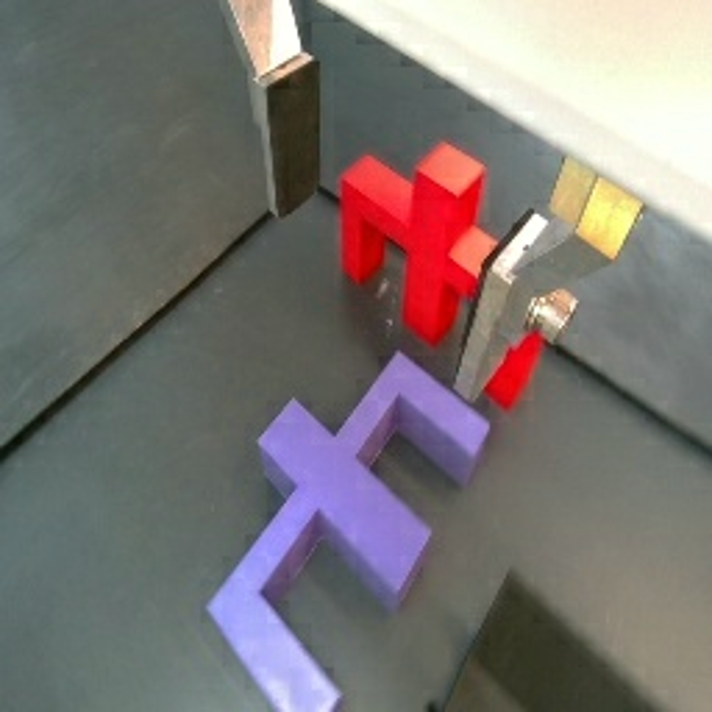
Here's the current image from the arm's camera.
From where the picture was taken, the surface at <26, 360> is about 11.1 inches away.
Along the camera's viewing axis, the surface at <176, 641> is 9.0 inches out.
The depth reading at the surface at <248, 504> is 10.4 inches.
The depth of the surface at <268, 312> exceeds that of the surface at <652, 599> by 4.0 inches.
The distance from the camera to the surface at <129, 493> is 10.5 inches.
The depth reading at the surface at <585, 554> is 9.7 inches.
